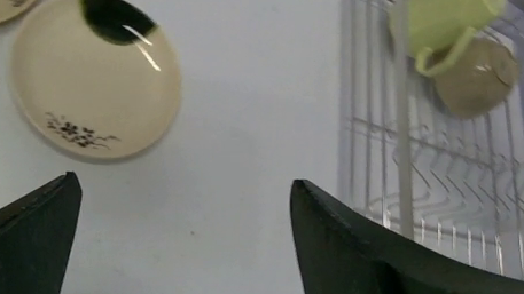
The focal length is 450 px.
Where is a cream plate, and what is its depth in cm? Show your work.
Position in the image: (94, 72)
Endpoints: (10, 76), (180, 76)
Apparent size = 180 - 10 = 170 px
Actual size ≈ 15.4 cm
Distance = focal length · actual size / apparent size = 450 · 15.4 / 170 = 40.8 cm
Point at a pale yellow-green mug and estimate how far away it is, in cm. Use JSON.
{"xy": [446, 13], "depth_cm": 52.4}
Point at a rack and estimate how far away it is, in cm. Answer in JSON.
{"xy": [469, 188], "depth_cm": 63.2}
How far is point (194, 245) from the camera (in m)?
0.416
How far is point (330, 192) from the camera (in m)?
0.509
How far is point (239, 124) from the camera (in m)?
0.470
